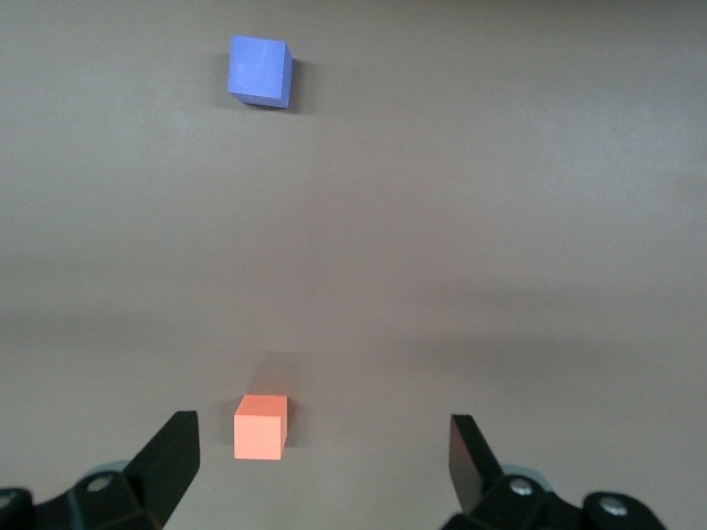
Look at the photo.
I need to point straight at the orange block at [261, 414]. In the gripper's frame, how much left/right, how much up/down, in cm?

11.1 centimetres left; 18.1 centimetres down

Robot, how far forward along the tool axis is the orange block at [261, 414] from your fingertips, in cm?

Approx. 38.2 centimetres

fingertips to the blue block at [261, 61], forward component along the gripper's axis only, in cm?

Approx. 33.6 centimetres

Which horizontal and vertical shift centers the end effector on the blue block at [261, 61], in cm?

9.1 centimetres left; 24.9 centimetres up

